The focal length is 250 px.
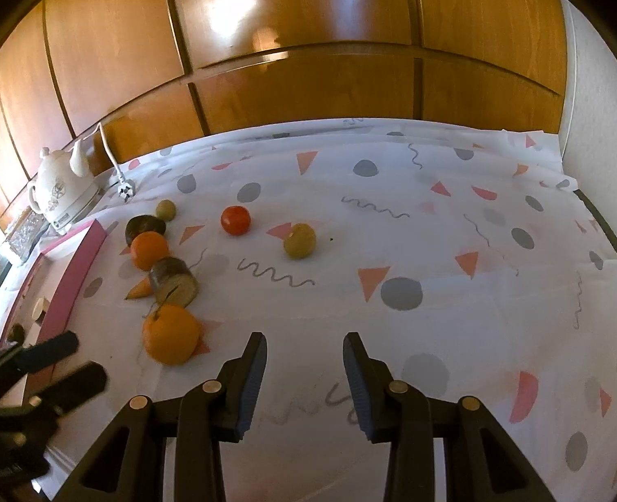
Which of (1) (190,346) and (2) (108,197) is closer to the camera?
(1) (190,346)

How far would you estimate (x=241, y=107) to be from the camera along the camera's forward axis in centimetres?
38.7

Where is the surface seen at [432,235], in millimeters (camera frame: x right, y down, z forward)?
(111, -15, 205)

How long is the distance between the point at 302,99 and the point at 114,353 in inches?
17.25

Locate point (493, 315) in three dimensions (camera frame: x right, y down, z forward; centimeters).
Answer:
(13.5, 4.3, 14.1)

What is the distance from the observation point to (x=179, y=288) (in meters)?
0.168

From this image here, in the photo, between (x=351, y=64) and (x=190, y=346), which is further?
(x=351, y=64)

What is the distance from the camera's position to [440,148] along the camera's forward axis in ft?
0.880

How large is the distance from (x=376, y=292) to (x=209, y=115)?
0.431m

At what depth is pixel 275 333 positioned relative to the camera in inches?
6.18

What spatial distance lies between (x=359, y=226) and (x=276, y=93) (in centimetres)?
30.7

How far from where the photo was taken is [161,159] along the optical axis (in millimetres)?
407

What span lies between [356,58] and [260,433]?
0.478 metres

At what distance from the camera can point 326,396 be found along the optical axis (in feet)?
0.403

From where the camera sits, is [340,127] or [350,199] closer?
[350,199]

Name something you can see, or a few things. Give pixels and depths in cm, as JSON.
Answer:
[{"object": "tabletop", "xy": [453, 215], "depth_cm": 22.3}]

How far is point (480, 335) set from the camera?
0.437 ft

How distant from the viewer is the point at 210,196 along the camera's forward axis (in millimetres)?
294
